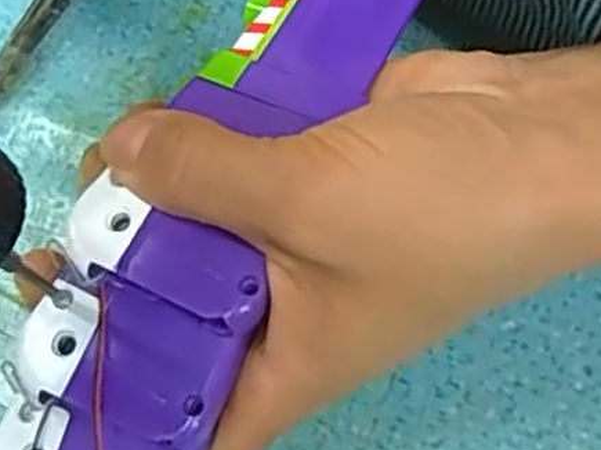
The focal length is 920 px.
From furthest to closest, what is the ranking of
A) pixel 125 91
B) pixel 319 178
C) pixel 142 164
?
pixel 125 91, pixel 142 164, pixel 319 178

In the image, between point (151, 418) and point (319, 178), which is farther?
point (151, 418)

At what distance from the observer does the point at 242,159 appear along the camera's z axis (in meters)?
0.187

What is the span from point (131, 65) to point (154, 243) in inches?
4.82

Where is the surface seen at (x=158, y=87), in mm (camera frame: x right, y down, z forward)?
(-48, -47, 309)

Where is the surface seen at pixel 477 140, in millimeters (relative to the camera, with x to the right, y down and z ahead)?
(35, -17, 189)

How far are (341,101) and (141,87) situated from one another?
10.8cm

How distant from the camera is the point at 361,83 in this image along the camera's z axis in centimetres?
22.4

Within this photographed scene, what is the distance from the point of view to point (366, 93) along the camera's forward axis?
0.222 m

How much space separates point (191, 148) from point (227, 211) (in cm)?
1.6

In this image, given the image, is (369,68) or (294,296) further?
(369,68)

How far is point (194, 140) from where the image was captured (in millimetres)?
192

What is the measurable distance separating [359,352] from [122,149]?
7.0 centimetres

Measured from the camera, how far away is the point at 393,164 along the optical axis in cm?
18.2

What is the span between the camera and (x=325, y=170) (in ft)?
0.591

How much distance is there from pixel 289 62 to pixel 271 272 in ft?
0.197

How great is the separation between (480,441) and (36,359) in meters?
0.122

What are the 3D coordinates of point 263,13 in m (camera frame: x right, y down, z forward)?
(-0.010, -0.055, 0.236)

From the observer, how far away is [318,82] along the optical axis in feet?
0.742

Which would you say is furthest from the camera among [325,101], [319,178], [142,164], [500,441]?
[500,441]

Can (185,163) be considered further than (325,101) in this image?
No

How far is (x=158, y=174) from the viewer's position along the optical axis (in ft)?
0.652

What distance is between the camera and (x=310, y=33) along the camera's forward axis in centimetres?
23.2
